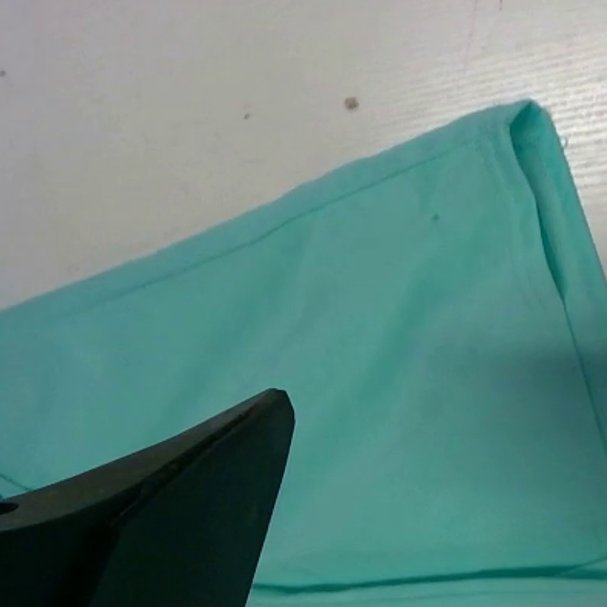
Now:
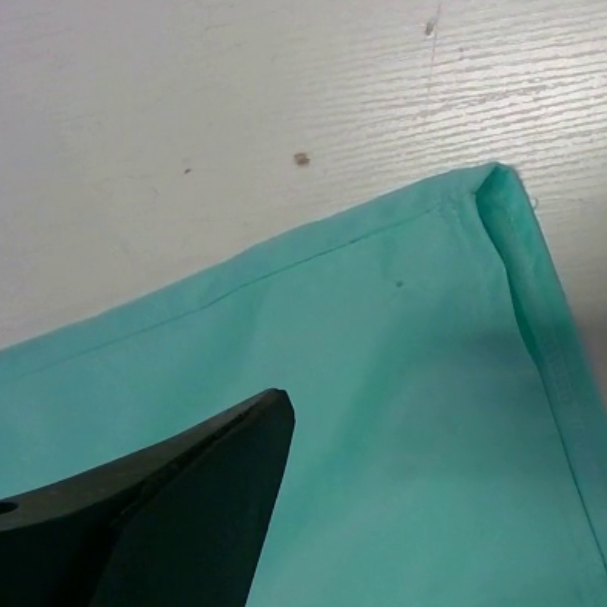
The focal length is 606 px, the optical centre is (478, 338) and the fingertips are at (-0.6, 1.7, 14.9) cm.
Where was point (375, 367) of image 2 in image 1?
[409, 298]
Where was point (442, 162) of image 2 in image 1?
[481, 104]
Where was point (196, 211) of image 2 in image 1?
[252, 153]
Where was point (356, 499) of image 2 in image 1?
[384, 432]
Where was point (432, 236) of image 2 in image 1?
[468, 169]
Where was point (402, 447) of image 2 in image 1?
[432, 381]
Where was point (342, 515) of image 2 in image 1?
[370, 447]
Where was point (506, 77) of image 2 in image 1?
[541, 26]
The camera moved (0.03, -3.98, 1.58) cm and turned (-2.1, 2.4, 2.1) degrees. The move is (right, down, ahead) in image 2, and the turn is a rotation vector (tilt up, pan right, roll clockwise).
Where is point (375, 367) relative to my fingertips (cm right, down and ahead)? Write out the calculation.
Match in image 1: (409, 298)
Lens distortion: small
Without the rotation = (409, 298) rotated by (2.1, -2.4, -2.1) degrees = (381, 278)
Shift in y = 278 - 367 = -89 px
Pixels from centre = 278 - 338 = -60 px
Depth = (focal length × move down - pixels from centre × move ahead) / shift = (606 × (-3.98) - (-60) × 1.58) / (-89) = (-2411.88 - (-94.8)) / (-89) = -2317.08 / (-89) = 26.0 cm
Right of the camera = (x - centre x) × depth / focal length = (375 - 478) × 26.0 / 606 = -4.4 cm
Down from the camera = (y - centre y) × depth / focal length = (367 - 338) × 26.0 / 606 = 1.2 cm
Offset = (right, down, depth) - fingertips = (-4.4, 1.2, 26.0) - (-0.6, 1.7, 14.9) = (-3.8, -0.5, 11.1) cm
Would closing now pinch that exact spot? no
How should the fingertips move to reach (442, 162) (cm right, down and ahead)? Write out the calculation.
Match in image 1: (481, 104)
Lens distortion: small
Without the rotation = (481, 104) rotated by (2.1, -2.4, -2.1) degrees = (446, 78)
Shift in y = 78 - 162 = -84 px
Pixels from centre = 78 - 338 = -260 px
Depth = (focal length × move down - pixels from centre × move ahead) / shift = (606 × (-3.98) - (-260) × 1.58) / (-84) = (-2411.88 - (-410.8)) / (-84) = -2001.08 / (-84) = 23.8 cm
Right of the camera = (x - centre x) × depth / focal length = (442 - 478) × 23.8 / 606 = -1.4 cm
Down from the camera = (y - centre y) × depth / focal length = (162 - 338) × 23.8 / 606 = -6.9 cm
Offset = (right, down, depth) - fingertips = (-1.4, -6.9, 23.8) - (-0.6, 1.7, 14.9) = (-0.8, -8.6, 8.9) cm
Would closing now pinch that exact spot? no
